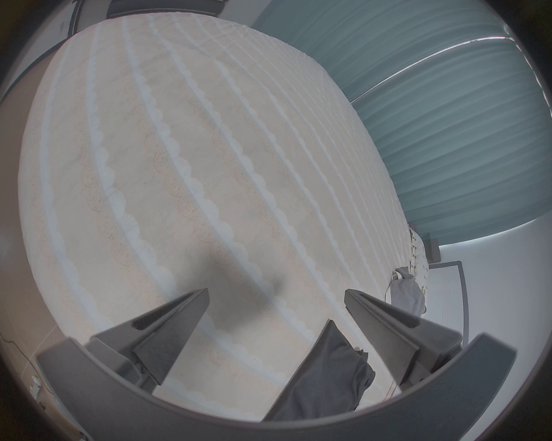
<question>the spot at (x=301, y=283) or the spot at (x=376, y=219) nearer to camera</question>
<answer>The spot at (x=301, y=283)</answer>
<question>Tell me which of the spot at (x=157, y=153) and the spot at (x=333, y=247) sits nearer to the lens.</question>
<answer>The spot at (x=157, y=153)</answer>
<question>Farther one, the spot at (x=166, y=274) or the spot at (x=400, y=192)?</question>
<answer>The spot at (x=400, y=192)</answer>
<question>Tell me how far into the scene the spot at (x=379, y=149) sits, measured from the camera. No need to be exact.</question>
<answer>114 centimeters</answer>
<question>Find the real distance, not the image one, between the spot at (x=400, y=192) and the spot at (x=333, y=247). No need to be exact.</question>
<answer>150 centimeters</answer>
